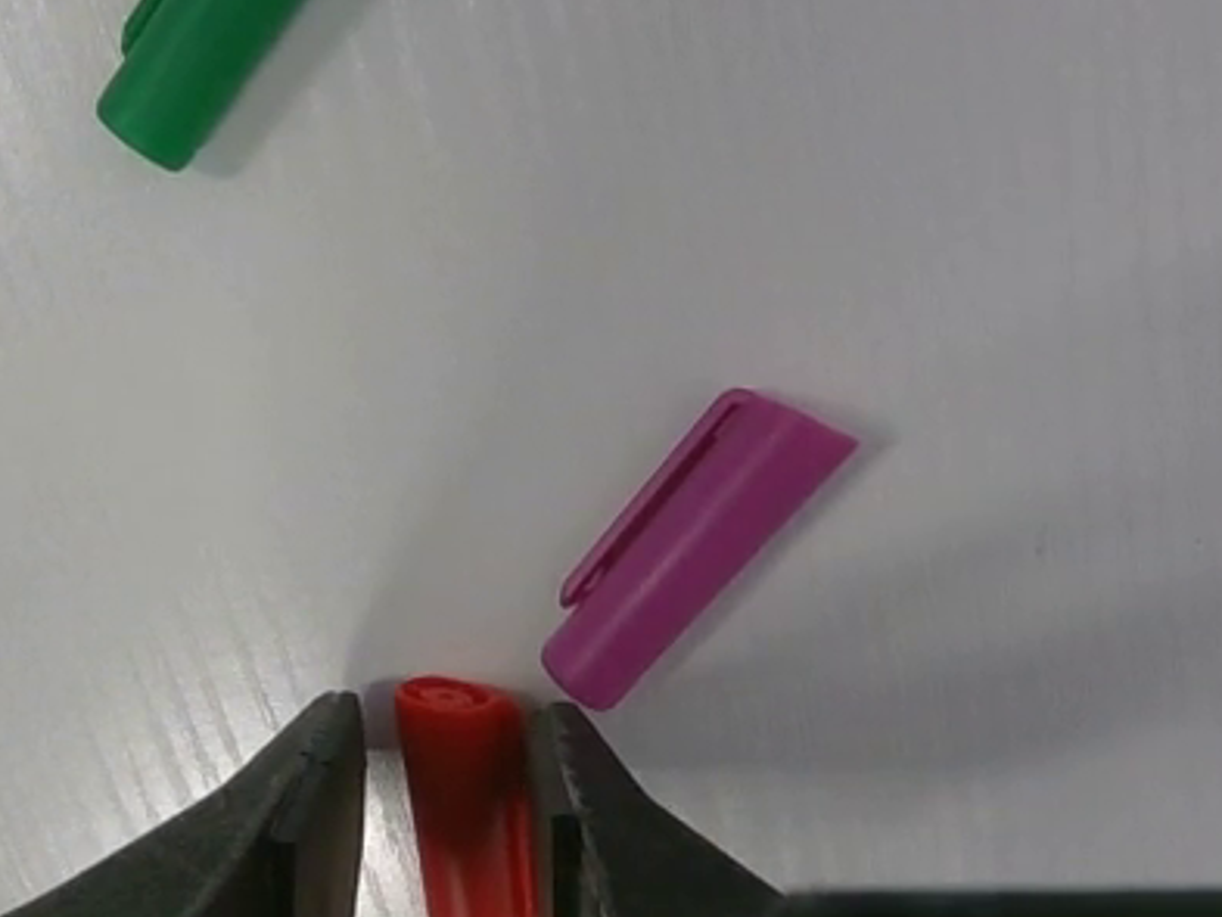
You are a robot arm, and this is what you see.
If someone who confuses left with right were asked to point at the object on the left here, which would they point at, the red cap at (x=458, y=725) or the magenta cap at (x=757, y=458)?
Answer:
The magenta cap
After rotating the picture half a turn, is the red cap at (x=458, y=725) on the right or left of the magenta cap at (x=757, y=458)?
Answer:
Right
